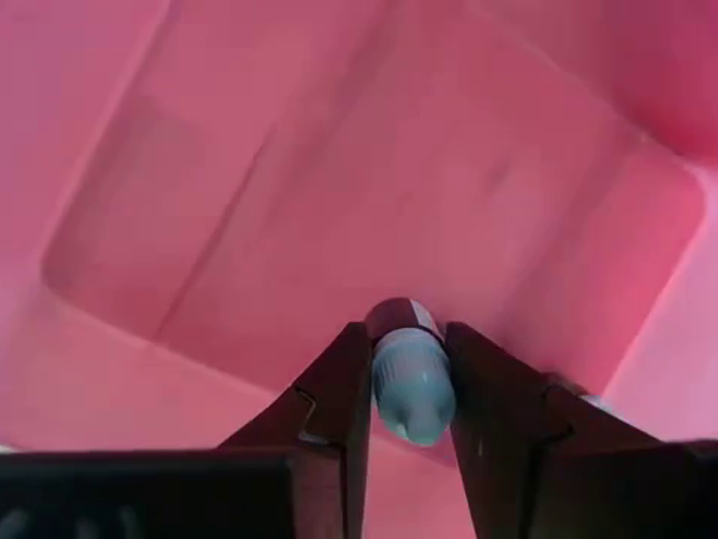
<question>How far does the spot at pixel <202, 427> lie from the point of view of this shot? Report lengths in centimetres. Round it.</question>
<answer>Maybe 19 centimeters.</answer>
<question>Is it the spot at pixel <38, 125> or the spot at pixel <576, 348> that's closer to the camera?</question>
<answer>Closer: the spot at pixel <38, 125></answer>
<question>What is the distance between the camera and the spot at pixel <708, 162>? Report lengths in centimetres. Round it.</question>
<answer>Close to 21 centimeters.</answer>
<question>How far does the camera sit from the spot at pixel <617, 303>? Report lengths in centimetres. Round it.</question>
<answer>22 centimeters or so.</answer>
